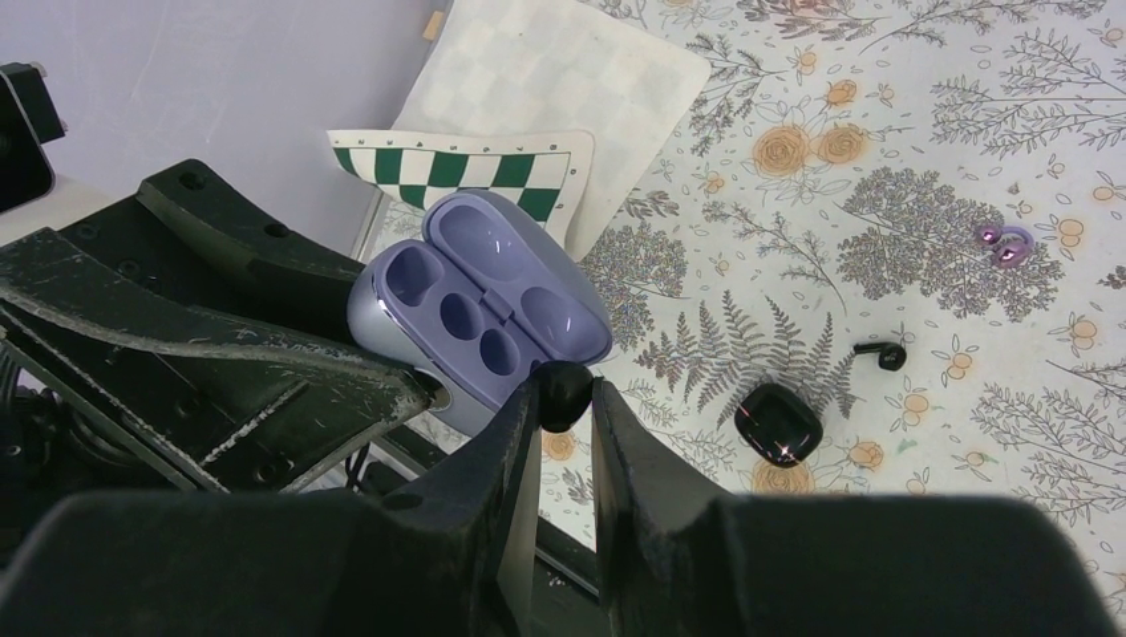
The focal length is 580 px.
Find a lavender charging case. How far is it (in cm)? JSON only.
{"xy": [474, 304], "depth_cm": 15.3}
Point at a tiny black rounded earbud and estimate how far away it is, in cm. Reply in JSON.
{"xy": [892, 354], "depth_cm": 35.9}
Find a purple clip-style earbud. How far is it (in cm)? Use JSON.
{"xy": [1011, 252], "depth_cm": 34.0}
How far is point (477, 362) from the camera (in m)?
0.147
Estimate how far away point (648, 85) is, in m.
0.483
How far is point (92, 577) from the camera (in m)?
0.031
